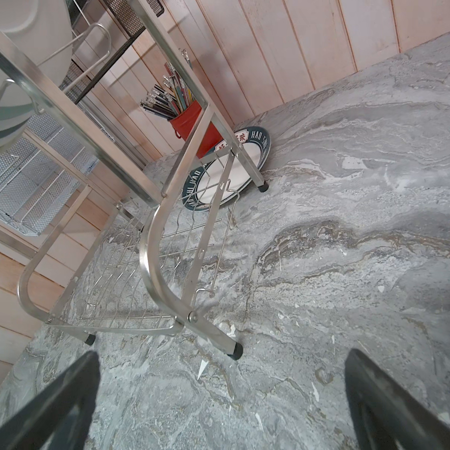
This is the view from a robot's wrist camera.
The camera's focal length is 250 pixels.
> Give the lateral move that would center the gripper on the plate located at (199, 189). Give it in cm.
3.8 centimetres left
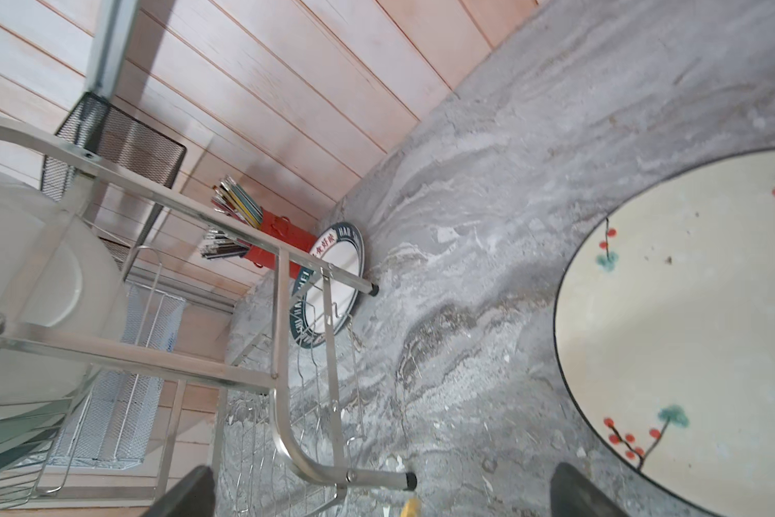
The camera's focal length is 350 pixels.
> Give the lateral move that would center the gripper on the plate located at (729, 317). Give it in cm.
21.3 centimetres right
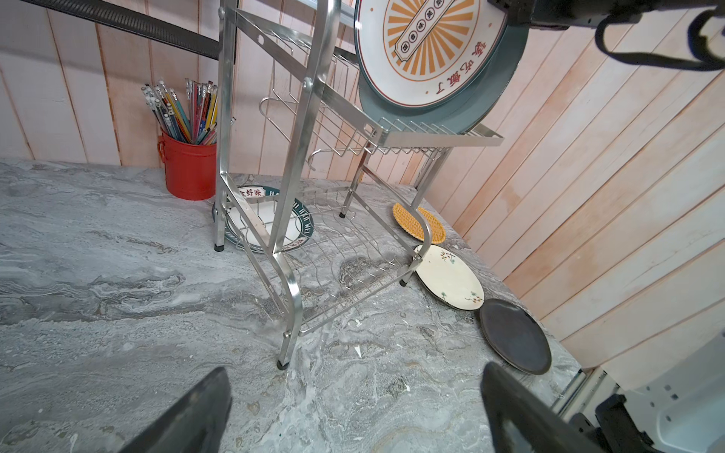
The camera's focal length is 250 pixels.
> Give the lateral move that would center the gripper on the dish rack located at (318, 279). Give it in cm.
6.6 centimetres left
